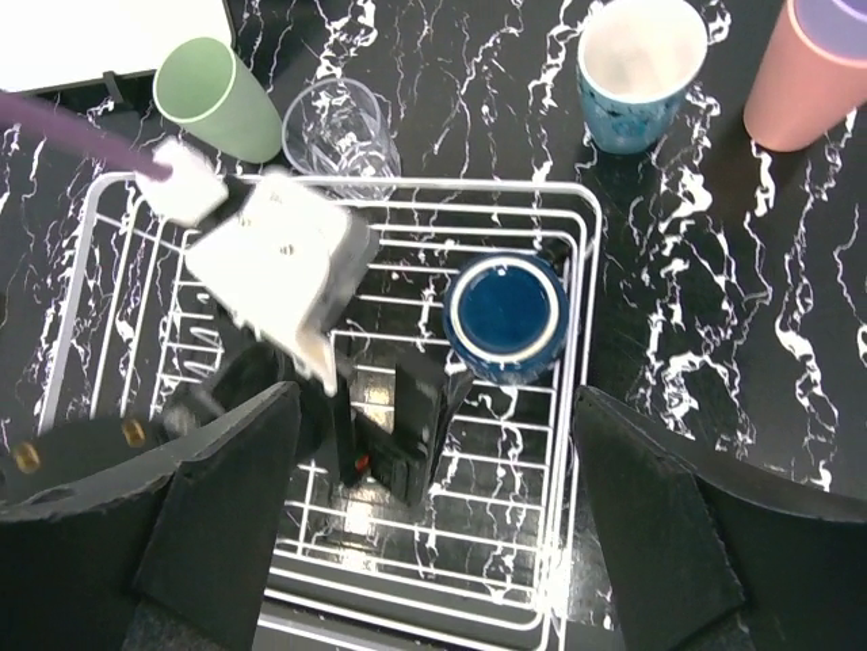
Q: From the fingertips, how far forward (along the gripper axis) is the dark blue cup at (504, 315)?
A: about 151 mm
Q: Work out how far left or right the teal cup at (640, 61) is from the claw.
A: right: 152 mm
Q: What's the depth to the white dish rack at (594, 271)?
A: about 394 mm
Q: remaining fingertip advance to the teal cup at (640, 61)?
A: about 322 mm
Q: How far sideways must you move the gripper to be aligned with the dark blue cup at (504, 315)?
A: right: 45 mm
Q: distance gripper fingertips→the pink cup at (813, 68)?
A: about 334 mm
